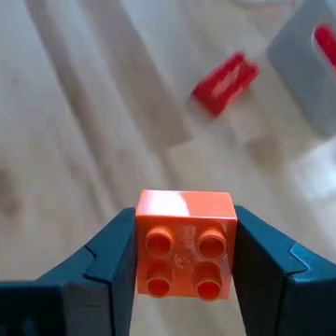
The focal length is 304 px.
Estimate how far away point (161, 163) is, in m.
0.24
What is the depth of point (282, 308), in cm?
6.1
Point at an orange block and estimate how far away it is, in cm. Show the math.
Pixel: (187, 245)
Edge pixels: (183, 297), (187, 192)
Size in pixels = sqrt((187 - 183)^2 + (297 - 192)^2) = 105 px
Real size ≈ 3.5 cm
Distance = focal length * real size / size in pixels = 304 * 3.5 / 105 = 10.1 cm
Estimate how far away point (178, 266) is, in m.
0.10
